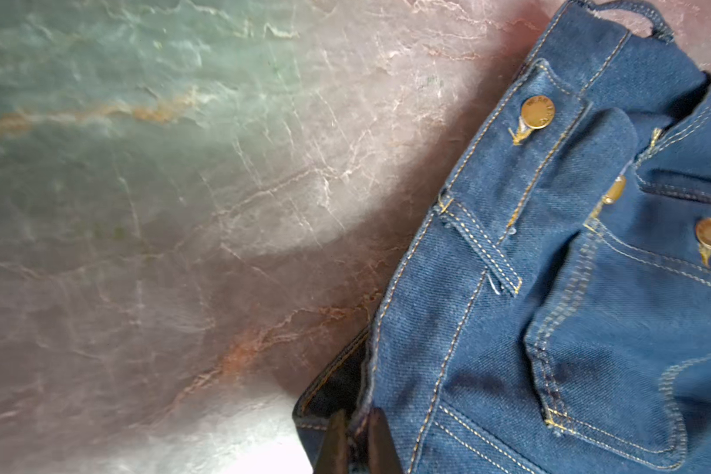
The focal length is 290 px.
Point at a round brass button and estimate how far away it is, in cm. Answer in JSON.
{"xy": [537, 110], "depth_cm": 15.6}
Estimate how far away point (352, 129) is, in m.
0.152
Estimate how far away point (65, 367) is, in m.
0.104
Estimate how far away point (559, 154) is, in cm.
15.3
